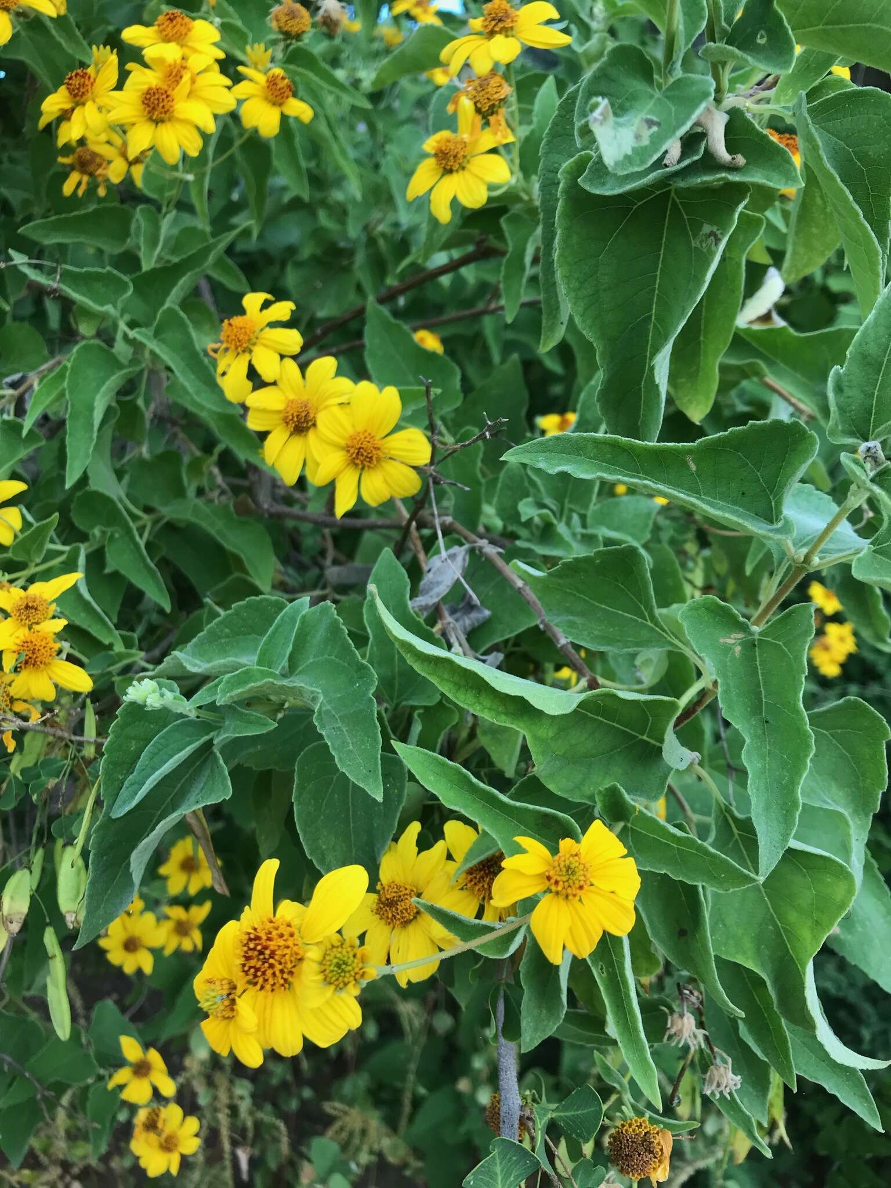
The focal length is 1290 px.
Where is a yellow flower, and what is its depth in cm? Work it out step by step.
Position in the image: (288, 948)
Endpoints: (257, 1038), (340, 868)
Apparent size = √((340 - 257)² + (1038 - 868)²) = 189 px
Actual size ≈ 5.7 cm
Depth = focal length · actual size / apparent size = 1290 · 5.7 / 189 = 38.9 cm
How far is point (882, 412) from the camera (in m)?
0.38
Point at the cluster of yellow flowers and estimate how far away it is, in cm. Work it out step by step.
Position in the image: (317, 412)
Endpoints: (223, 325), (415, 493)
Apparent size = √((415 - 223)² + (493 - 325)²) = 255 px
Actual size ≈ 9.9 cm
Depth = focal length · actual size / apparent size = 1290 · 9.9 / 255 = 50.1 cm
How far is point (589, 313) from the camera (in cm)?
42.3
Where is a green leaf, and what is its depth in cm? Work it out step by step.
Position in the image: (693, 468)
Endpoints: (507, 454), (797, 478)
Apparent size = √((797 - 507)² + (478 - 454)²) = 291 px
Actual size ≈ 8.5 cm
Depth = focal length · actual size / apparent size = 1290 · 8.5 / 291 = 37.7 cm
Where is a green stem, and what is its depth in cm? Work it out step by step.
Position in the image: (455, 949)
Endpoints: (378, 975), (531, 917)
Apparent size = √((531 - 378)² + (975 - 917)²) = 164 px
Actual size ≈ 4.9 cm
Depth = focal length · actual size / apparent size = 1290 · 4.9 / 164 = 38.5 cm
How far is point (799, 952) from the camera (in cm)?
40.2
